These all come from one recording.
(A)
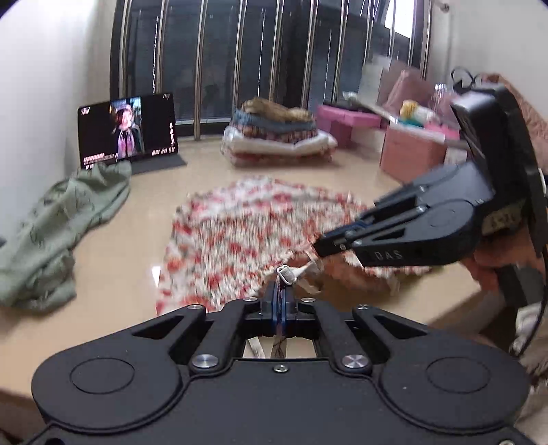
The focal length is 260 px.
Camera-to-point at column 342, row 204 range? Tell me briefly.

42.7 cm or so.

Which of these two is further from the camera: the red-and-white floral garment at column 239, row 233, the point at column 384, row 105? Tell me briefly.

The point at column 384, row 105 is farther.

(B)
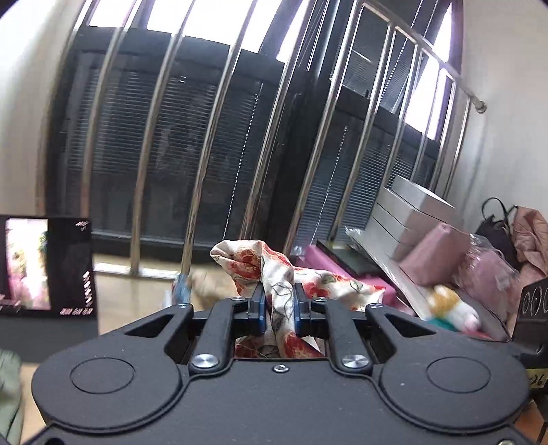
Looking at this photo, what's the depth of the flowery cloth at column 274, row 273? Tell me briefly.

Its depth is about 14.4 cm.

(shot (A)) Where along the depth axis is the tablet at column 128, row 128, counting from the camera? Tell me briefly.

Somewhere near 56.8 cm.

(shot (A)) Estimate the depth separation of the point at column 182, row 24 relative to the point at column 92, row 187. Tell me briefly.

Around 23.3 cm deeper.

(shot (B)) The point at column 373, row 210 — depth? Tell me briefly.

71.0 cm, roughly.

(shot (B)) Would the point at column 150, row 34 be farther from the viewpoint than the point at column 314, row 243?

no

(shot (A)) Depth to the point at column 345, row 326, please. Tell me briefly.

Depth: 8.0 cm.

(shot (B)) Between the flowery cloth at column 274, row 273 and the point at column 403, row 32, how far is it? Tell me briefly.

About 82.9 cm apart.

